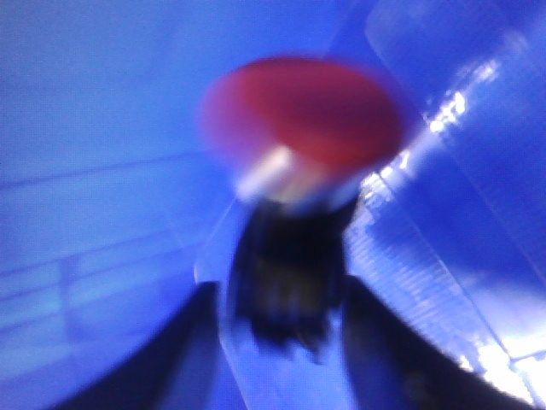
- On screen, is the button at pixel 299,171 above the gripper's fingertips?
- yes
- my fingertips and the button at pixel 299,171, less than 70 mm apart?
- yes
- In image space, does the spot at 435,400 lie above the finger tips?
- no
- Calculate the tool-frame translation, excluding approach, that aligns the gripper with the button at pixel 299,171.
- right by 5 mm, then up by 38 mm
